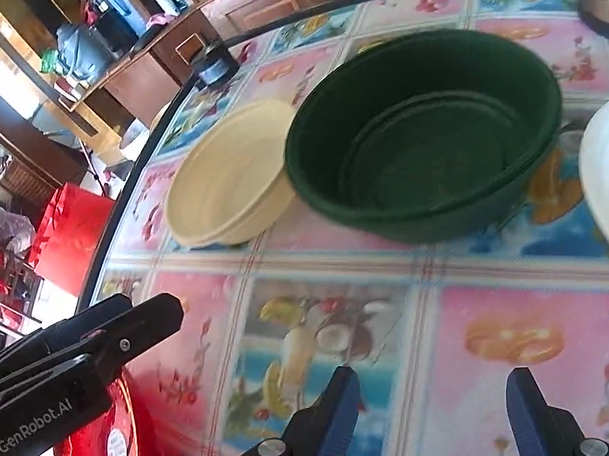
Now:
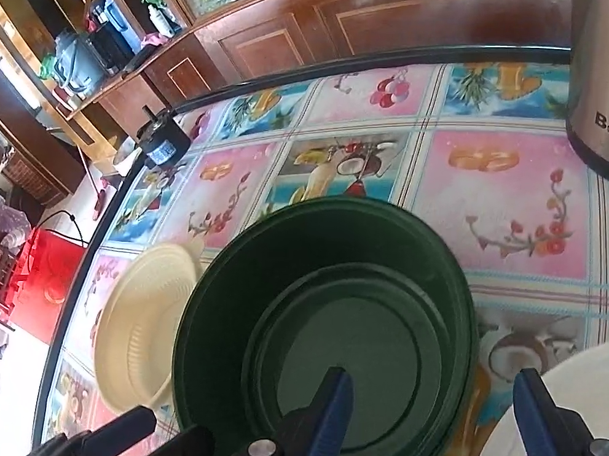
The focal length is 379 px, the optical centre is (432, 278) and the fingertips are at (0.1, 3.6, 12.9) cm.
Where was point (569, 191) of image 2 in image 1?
[589, 47]
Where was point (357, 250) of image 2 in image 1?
[446, 74]
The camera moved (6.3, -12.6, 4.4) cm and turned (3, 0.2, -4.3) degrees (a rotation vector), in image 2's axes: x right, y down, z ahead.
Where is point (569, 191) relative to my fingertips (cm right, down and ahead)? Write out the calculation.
Same point in image 1: (589, 47)
Lens distortion: too large to triangulate
Estimated depth ≈ 24.8 cm
Right of the camera ≈ 9.5 cm
Down from the camera ≈ -6.1 cm
From the fingertips = (right, down, depth) - fingertips = (9.5, -6.1, 24.8) - (0.1, 3.6, 12.9) = (9.4, -9.7, 11.9) cm
Between the fingers? no
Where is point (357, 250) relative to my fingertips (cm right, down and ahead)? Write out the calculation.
Same point in image 1: (446, 74)
Lens distortion: too large to triangulate
Estimated depth ≈ 23.3 cm
Right of the camera = (x - centre x) × depth / focal length = (357 - 432) × 23.3 / 379 = -4.6 cm
Down from the camera = (y - centre y) × depth / focal length = (250 - 278) × 23.3 / 379 = -1.7 cm
From the fingertips = (right, down, depth) - fingertips = (-4.6, -1.7, 23.3) - (0.1, 3.6, 12.9) = (-4.7, -5.3, 10.4) cm
Between the fingers? no
